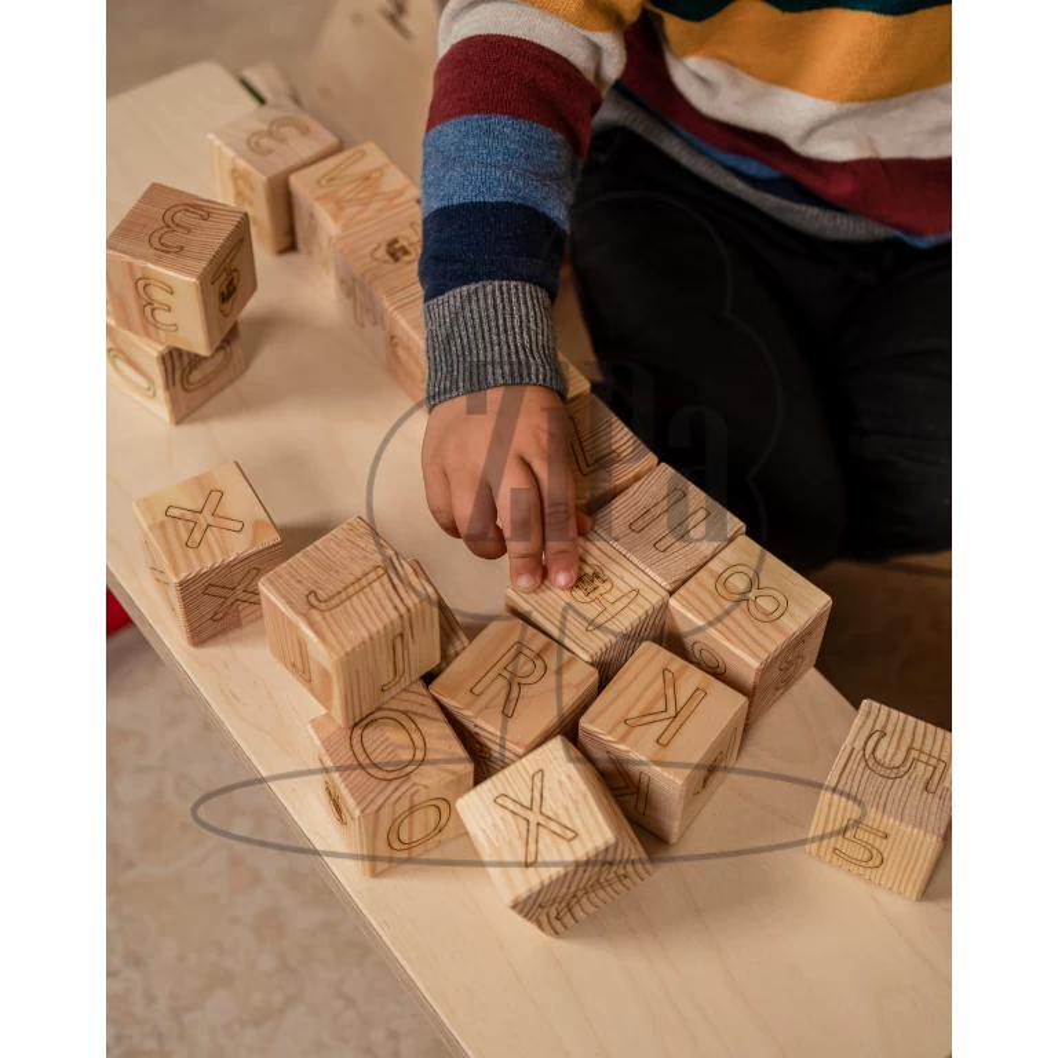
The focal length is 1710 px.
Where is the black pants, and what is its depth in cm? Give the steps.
Location: (770, 358)
Edges: (584, 177), (948, 532)
Size in pixels = √((948 - 584)² + (532 - 177)²) = 508 px
Physical size ≈ 26.0 cm
Distance = focal length · physical size / size in pixels = 1710 · 26.0 / 508 = 87.5 cm
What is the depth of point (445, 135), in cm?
74.0
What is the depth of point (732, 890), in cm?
67.1
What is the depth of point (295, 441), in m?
0.769
